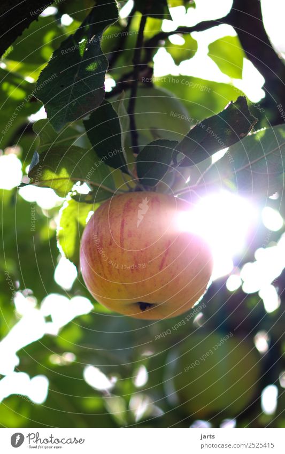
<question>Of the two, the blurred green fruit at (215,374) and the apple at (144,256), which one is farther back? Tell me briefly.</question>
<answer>The blurred green fruit, I'd say.</answer>
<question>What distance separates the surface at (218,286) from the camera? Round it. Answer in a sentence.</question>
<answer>Its depth is about 56 cm.</answer>
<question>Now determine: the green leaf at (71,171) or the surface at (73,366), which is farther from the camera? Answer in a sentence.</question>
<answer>The surface at (73,366) is deeper.</answer>
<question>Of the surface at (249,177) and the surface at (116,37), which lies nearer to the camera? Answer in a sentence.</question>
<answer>The nearer one is the surface at (249,177).</answer>
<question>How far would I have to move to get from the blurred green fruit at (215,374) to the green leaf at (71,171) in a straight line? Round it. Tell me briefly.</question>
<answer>Roughly 24 cm.</answer>
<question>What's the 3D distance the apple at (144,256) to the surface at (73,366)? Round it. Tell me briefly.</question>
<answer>About 31 cm.</answer>
